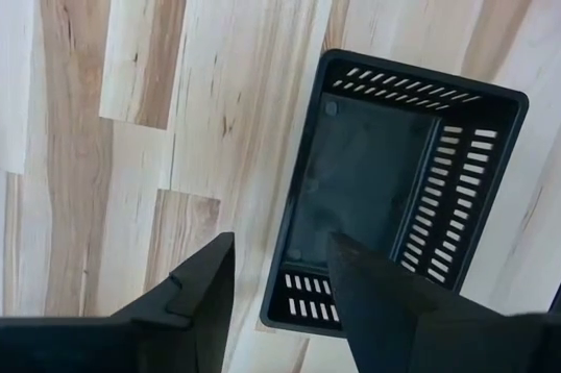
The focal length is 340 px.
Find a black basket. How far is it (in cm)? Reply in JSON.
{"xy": [389, 198], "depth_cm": 23.8}
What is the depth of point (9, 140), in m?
0.217
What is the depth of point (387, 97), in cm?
20.8
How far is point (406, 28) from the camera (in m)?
0.214
